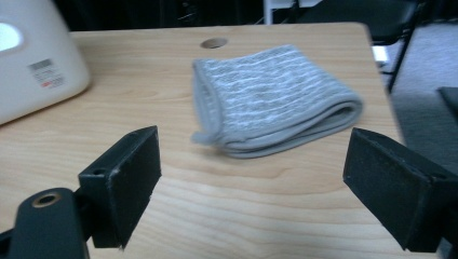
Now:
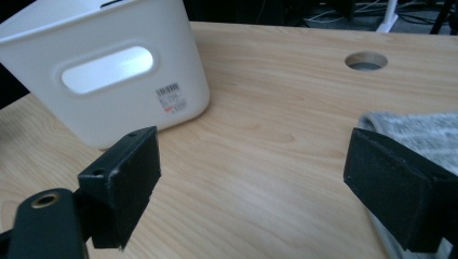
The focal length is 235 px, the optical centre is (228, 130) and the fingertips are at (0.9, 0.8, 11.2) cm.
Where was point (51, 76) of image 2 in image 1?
out of view
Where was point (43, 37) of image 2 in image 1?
out of view
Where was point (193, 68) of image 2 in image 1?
[65, 47]
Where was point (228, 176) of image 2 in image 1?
[103, 123]
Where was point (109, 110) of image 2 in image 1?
out of view
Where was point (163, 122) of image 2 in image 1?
[43, 98]
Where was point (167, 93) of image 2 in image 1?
[41, 69]
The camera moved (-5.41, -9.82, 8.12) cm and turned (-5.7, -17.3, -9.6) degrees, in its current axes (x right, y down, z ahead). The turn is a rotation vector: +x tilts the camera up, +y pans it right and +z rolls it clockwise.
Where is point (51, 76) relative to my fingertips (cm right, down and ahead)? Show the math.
Same point in image 1: out of view, so can't triangulate
Depth by eye ≈ 20.8 cm
Right of the camera = (x - centre x) · depth / focal length = (51 - 228) · 20.8 / 235 = -15.7 cm
Down from the camera = (y - centre y) · depth / focal length = (76 - 130) · 20.8 / 235 = -4.8 cm
Offset = (right, down, depth) - fingertips = (-15.7, -4.8, 20.8) - (0.9, 0.8, 11.2) = (-16.6, -5.6, 9.6) cm
If I closed now, would that point be between the fingertips? no
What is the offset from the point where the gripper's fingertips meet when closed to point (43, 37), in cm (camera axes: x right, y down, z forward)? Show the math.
Same point in image 1: out of view, so can't triangulate
Depth by eye ≈ 18.6 cm
Right of the camera = (x - centre x) · depth / focal length = (43 - 228) · 18.6 / 235 = -14.6 cm
Down from the camera = (y - centre y) · depth / focal length = (37 - 130) · 18.6 / 235 = -7.4 cm
Offset = (right, down, depth) - fingertips = (-14.6, -7.4, 18.6) - (0.9, 0.8, 11.2) = (-15.5, -8.2, 7.4) cm
If I closed now, would that point be between the fingertips? no
